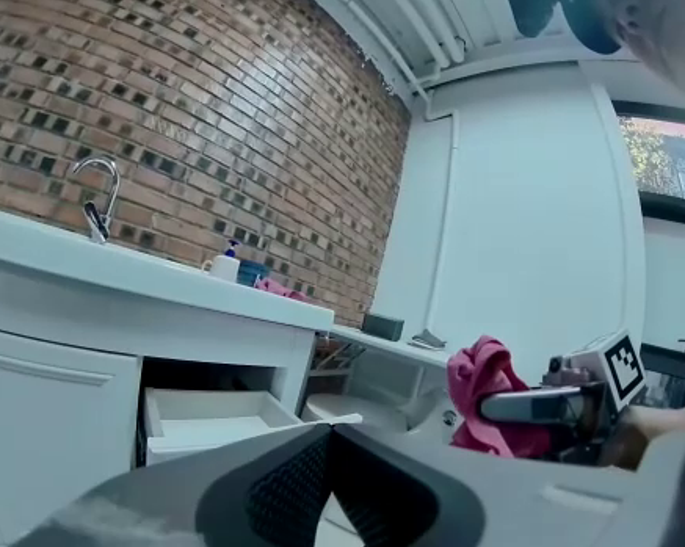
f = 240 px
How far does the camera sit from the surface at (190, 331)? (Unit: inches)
about 12.9 inches
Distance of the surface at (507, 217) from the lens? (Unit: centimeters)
about 109.9 centimeters
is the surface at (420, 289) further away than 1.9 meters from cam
no
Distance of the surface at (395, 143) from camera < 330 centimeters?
yes
